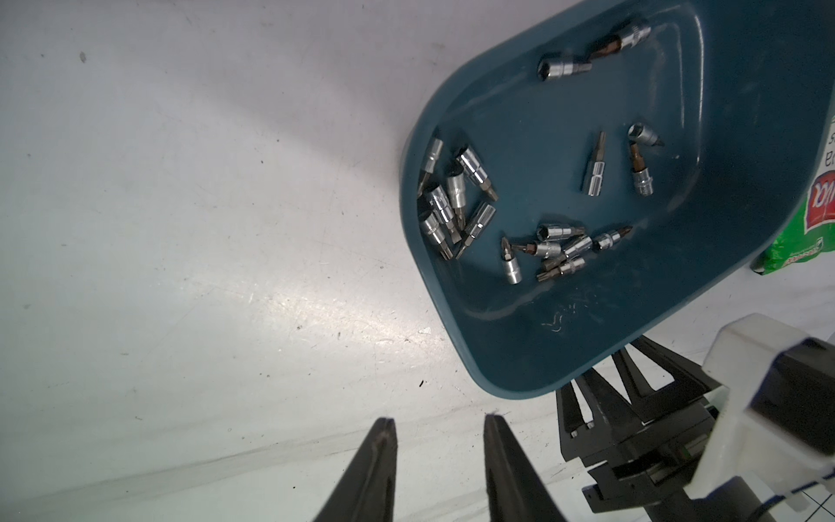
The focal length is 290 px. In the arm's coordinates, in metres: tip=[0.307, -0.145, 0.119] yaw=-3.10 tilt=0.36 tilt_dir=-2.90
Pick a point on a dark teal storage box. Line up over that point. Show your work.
Dark teal storage box: pixel (729, 77)
Spot straight below the gripper: (366, 281)
Error right in the picture ≈ 0.237 m
Error up in the picture ≈ 0.112 m
Picture right, in the arm's axes = (cos(yaw), sin(yaw)) = (cos(-3.10), sin(-3.10)) = (-0.999, -0.042)
Picture up, in the arm's axes = (-sin(yaw), cos(yaw)) = (0.042, -0.999)
Move = error right · picture right + error up · picture up = 0.237 · (-0.999, -0.042) + 0.112 · (0.042, -0.999) = (-0.232, -0.122) m
New position = tip + move = (0.307, -0.145) + (-0.232, -0.122) = (0.075, -0.267) m
Distance to move = √((-0.232)² + (-0.122)²) = 0.262 m
Lined up to begin with (within 0.02 m)? 0.262 ≥ 0.02, so no
